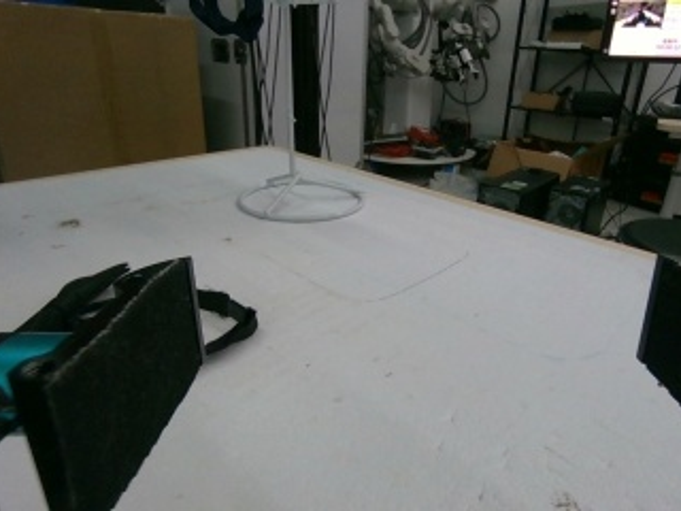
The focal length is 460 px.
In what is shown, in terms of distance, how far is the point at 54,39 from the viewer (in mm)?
1534

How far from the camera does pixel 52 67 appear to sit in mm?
1553

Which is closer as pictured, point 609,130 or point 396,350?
point 396,350

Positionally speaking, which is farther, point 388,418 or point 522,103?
point 522,103

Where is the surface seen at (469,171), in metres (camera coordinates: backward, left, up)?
(-3.313, -0.940, 0.612)

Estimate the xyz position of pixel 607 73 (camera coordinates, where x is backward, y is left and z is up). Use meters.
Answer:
(-2.793, -1.685, 1.149)

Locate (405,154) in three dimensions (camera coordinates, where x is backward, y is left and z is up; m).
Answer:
(-3.244, -0.462, 0.714)

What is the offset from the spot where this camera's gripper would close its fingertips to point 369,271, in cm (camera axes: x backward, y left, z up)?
(-25.0, -0.7, -0.6)

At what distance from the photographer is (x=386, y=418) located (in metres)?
0.22

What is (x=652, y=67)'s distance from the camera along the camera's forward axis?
8.391 ft

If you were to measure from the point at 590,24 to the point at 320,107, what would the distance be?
2.00 m

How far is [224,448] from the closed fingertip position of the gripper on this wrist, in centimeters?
13.9

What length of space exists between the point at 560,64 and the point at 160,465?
3483 millimetres

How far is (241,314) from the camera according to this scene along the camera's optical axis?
0.936ft

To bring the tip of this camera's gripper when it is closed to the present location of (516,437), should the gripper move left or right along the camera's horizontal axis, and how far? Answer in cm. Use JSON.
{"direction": "right", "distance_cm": 6.5}

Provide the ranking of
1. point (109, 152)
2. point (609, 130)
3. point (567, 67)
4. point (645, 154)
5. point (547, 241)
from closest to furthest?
point (547, 241) < point (109, 152) < point (645, 154) < point (609, 130) < point (567, 67)

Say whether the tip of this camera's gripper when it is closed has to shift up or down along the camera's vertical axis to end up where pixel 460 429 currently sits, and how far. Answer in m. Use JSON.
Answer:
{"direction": "down", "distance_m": 0.075}

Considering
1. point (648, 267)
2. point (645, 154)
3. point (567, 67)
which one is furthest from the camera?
point (567, 67)

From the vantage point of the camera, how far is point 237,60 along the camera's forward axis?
2023 millimetres

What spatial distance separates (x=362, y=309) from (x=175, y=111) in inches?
70.95

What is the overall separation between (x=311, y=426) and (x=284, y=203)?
329mm

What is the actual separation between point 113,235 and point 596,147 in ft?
8.62

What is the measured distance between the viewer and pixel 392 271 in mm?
362

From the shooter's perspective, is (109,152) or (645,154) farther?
(645,154)

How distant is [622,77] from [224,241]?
3156mm

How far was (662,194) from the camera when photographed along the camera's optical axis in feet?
7.90

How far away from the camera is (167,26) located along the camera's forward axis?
175.0cm
